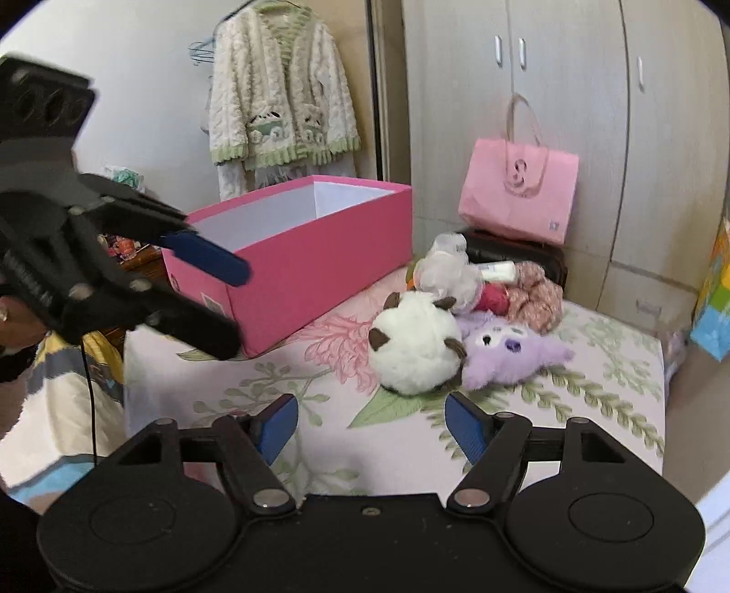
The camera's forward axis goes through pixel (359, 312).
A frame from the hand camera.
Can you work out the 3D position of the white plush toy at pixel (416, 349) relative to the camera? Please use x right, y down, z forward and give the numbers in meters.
(0.034, 0.018, 0.245)

